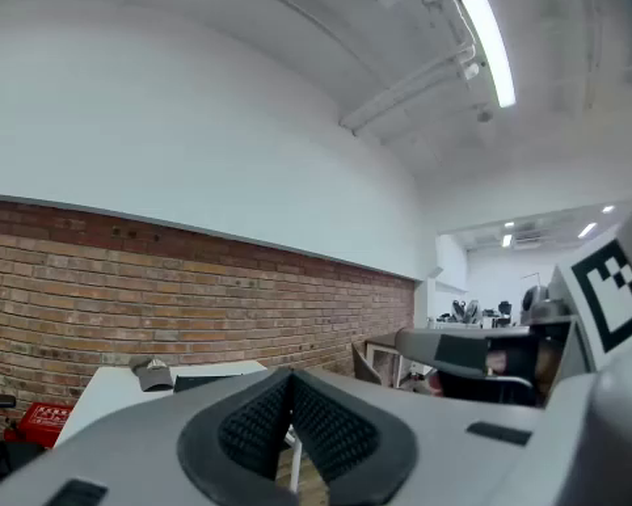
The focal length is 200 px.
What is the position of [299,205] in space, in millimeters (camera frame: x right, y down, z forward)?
(-102, -309, 1259)

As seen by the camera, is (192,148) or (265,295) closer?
(192,148)

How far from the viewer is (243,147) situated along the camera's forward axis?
1.032 meters

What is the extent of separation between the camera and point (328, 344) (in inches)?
56.40

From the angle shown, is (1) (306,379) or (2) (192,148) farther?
(2) (192,148)

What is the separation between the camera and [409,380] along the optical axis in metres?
2.429

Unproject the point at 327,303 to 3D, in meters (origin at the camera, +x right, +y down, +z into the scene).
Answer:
(0.089, 0.384, 1.481)

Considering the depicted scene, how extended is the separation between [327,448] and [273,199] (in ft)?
3.792

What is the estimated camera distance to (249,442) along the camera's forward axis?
57 millimetres

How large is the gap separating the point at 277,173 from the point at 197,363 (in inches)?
46.16

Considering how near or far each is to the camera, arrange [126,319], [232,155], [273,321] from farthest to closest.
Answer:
[273,321]
[232,155]
[126,319]

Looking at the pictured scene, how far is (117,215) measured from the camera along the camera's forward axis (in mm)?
593

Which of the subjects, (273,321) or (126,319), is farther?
(273,321)

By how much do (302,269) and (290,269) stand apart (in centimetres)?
10.1

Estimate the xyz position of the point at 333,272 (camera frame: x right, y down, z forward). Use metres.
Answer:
(0.143, 0.151, 1.581)

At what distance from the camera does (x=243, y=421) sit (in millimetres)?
57

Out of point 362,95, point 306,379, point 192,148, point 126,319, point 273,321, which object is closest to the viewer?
point 306,379

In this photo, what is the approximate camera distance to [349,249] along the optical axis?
5.055 ft

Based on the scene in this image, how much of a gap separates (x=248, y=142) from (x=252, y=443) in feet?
4.275

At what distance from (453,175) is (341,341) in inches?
117.22

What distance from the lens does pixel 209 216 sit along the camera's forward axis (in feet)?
2.770

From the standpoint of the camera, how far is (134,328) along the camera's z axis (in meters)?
0.629

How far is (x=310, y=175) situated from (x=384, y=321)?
1663mm
